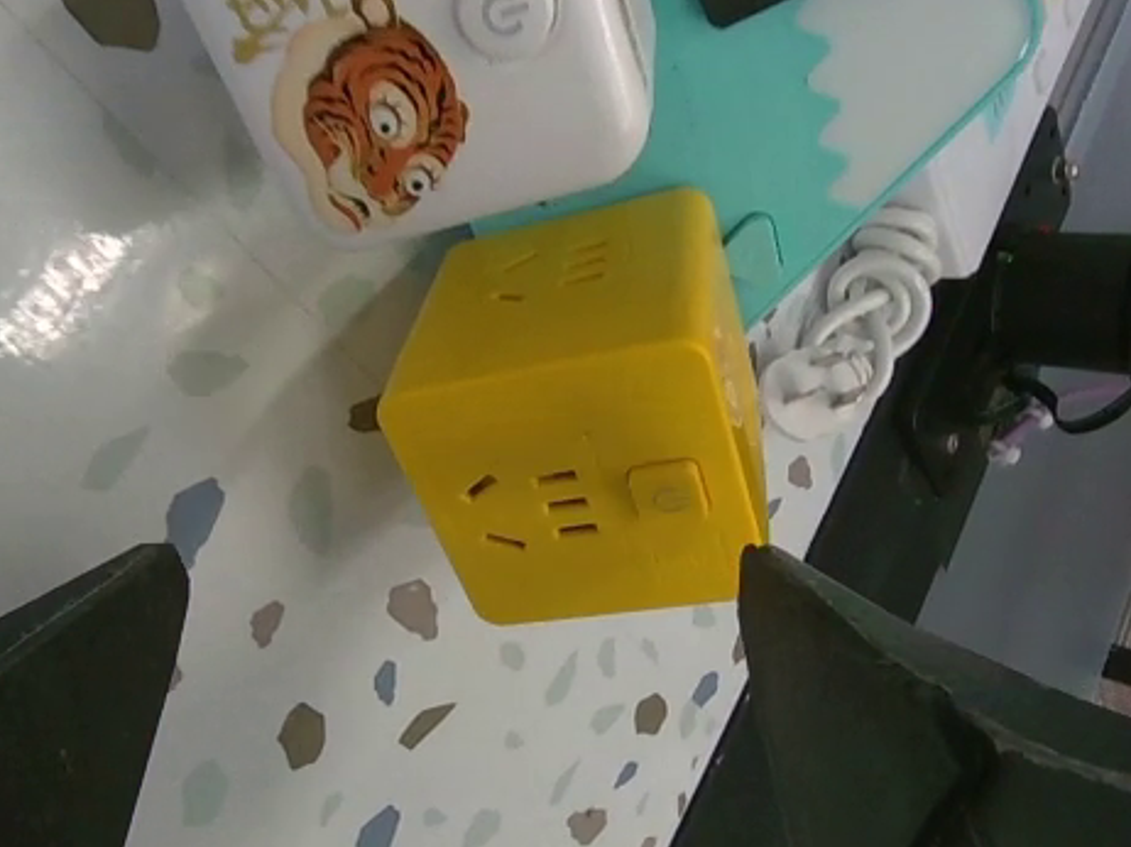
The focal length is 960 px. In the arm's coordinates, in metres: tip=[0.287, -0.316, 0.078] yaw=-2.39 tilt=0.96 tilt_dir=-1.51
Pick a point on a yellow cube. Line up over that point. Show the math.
Yellow cube: pixel (574, 427)
Spot straight below the gripper: (247, 482)
Gap right in the picture ≈ 0.022 m
Gap up in the picture ≈ 0.019 m
Picture right, in the arm's axes = (cos(yaw), sin(yaw)) = (cos(-2.39), sin(-2.39)) = (-0.731, -0.683)
Picture up, in the arm's axes = (-sin(yaw), cos(yaw)) = (0.683, -0.731)
Move = gap right * picture right + gap up * picture up = 0.022 * (-0.731, -0.683) + 0.019 * (0.683, -0.731) = (-0.003, -0.029) m
Target = tip + move = (0.287, -0.316) + (-0.003, -0.029) = (0.284, -0.345) m
Length of the move = sqrt((-0.003)^2 + (-0.029)^2) = 0.029 m
Lined up before moving (within 0.02 m)? 0.029 >= 0.02, so no
